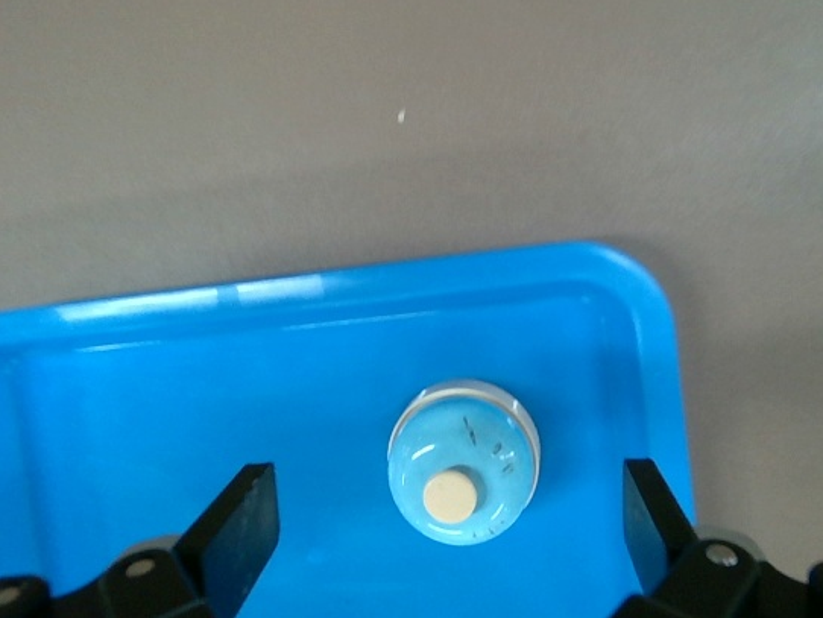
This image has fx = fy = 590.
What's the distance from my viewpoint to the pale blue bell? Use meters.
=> 0.219
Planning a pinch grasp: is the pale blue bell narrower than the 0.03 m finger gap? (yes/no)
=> no
